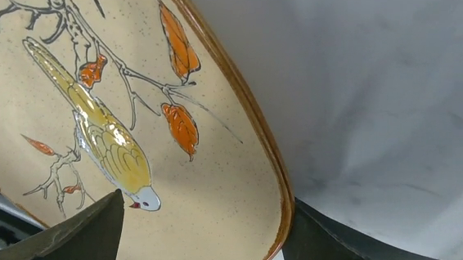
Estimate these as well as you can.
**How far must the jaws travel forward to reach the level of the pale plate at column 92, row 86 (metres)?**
About 0.033 metres.

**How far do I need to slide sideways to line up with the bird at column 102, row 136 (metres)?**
Roughly 0.046 metres to the left.

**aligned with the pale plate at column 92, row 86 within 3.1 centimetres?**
no

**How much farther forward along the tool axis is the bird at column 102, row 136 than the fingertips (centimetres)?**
It's 2.9 centimetres.

